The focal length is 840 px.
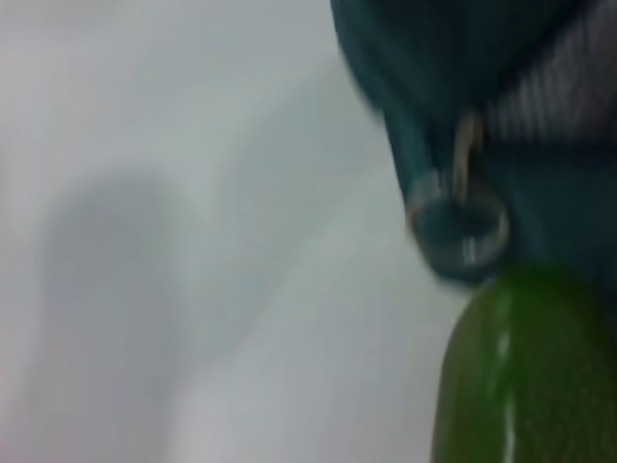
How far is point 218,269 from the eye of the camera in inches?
16.78

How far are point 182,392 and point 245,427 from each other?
0.039 metres

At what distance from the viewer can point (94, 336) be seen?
43.3 centimetres

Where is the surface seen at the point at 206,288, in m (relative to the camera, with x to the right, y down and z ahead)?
(-0.051, 0.029, 0.423)

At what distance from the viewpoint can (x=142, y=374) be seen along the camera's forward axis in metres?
0.411

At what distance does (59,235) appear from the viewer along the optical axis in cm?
47.4

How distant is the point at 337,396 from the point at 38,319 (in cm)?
17.6

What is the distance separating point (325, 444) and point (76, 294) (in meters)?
0.168

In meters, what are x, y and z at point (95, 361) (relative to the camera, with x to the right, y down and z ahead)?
(-0.105, 0.064, 0.425)

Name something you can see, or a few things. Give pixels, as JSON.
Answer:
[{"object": "cucumber", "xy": [535, 423]}, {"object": "zipper ring", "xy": [461, 230]}, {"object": "bag", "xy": [500, 2]}]

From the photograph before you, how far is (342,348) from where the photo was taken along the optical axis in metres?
0.378

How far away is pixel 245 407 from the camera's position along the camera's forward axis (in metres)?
0.380

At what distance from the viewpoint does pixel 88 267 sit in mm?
456

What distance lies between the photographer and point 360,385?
0.366 metres

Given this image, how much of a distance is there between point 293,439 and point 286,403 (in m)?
0.017
